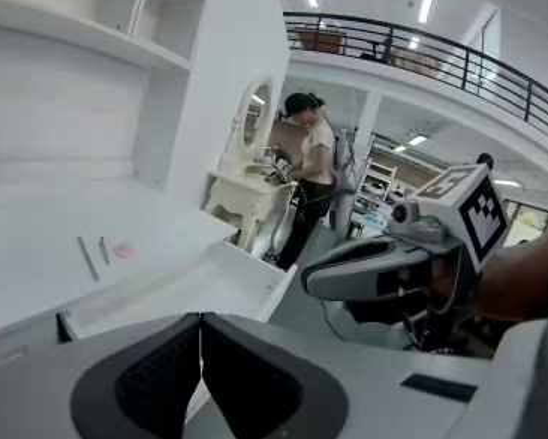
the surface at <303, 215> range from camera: 175 cm
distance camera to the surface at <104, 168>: 74 cm
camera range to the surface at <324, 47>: 391 cm
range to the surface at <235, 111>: 160 cm
